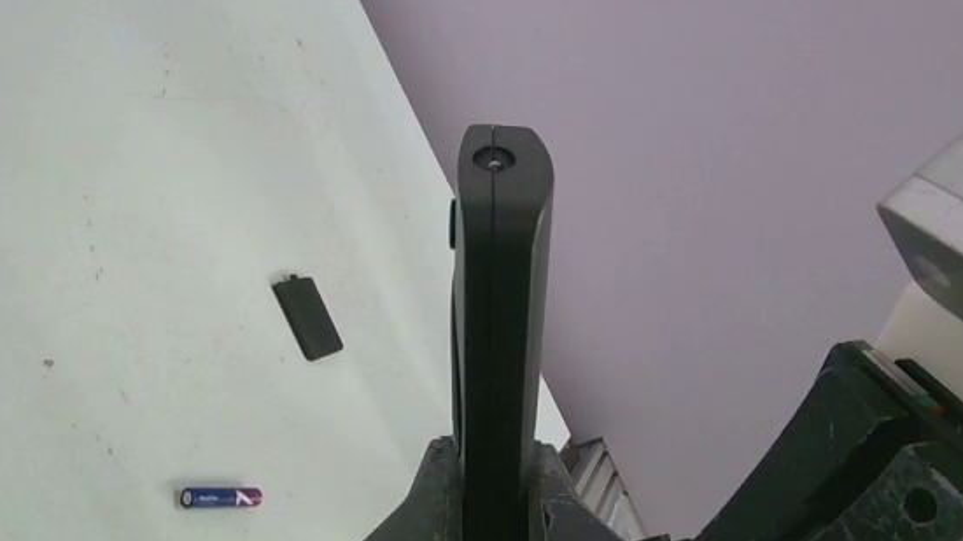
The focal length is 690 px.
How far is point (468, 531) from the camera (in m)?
0.11
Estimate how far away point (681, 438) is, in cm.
83.0
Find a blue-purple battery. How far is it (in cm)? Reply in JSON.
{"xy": [193, 498], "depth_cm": 33.2}
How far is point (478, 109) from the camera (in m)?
0.80
